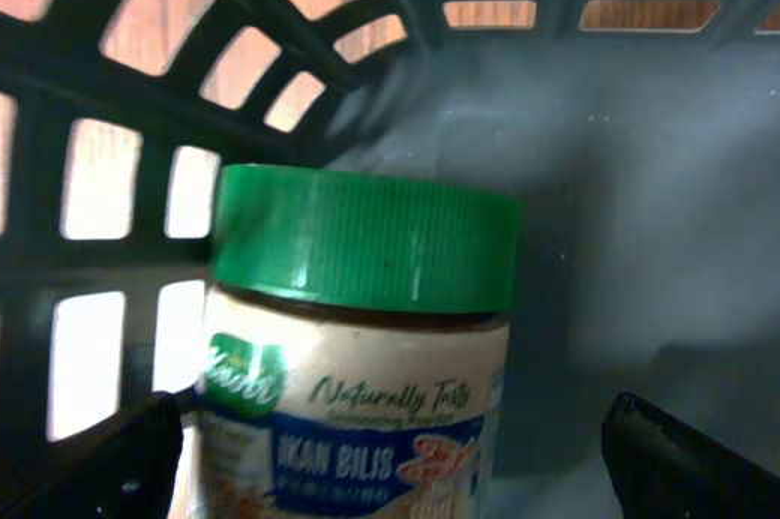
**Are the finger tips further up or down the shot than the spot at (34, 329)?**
In the shot, the finger tips appear further down.

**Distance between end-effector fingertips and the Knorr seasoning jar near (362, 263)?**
It's 3.5 cm.

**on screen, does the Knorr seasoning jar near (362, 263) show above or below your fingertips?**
The Knorr seasoning jar near (362, 263) appears above the fingertips in the picture.

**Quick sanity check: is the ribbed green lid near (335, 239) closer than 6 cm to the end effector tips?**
yes

